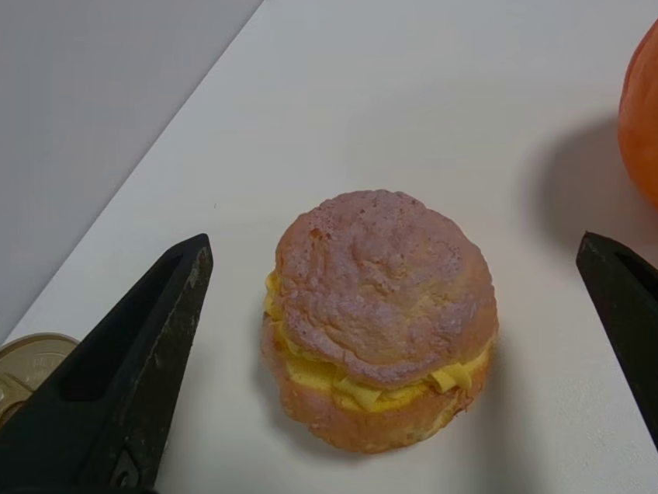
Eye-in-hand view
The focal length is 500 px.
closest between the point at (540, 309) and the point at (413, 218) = The point at (413, 218).
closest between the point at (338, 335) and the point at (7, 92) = The point at (338, 335).
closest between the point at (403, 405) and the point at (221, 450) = The point at (403, 405).
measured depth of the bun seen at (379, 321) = 0.126 m.
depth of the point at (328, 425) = 0.144 m.
